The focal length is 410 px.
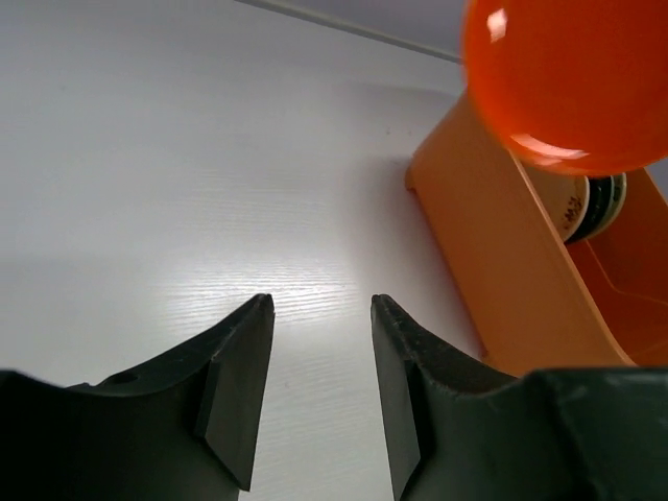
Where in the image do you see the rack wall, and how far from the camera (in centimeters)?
[501, 261], 42.7 centimeters

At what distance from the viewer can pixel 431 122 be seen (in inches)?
24.82

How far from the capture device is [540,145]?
0.723ft

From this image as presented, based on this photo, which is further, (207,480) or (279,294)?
(279,294)

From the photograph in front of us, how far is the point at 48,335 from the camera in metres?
0.30

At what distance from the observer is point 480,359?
477 mm

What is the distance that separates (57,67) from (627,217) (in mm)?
686

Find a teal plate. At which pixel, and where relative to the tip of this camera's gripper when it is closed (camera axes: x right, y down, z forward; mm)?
(607, 200), offset (325, -82, 327)

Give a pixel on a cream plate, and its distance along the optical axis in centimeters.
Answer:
(569,206), 46.4 centimeters

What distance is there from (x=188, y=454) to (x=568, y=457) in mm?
57

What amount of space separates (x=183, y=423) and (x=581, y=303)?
376 mm

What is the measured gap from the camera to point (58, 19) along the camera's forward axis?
0.41 m

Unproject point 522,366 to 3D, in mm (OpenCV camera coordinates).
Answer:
(196, 117, 429)

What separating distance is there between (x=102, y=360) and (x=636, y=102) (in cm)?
38.7

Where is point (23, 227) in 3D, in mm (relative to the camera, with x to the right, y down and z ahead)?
(-250, -23, 322)

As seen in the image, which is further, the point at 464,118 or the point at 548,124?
the point at 464,118

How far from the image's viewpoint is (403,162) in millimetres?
562

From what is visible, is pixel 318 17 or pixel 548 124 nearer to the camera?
pixel 548 124

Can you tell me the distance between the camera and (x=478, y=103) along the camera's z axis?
0.22 m

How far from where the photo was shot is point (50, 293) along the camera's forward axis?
31.2 centimetres
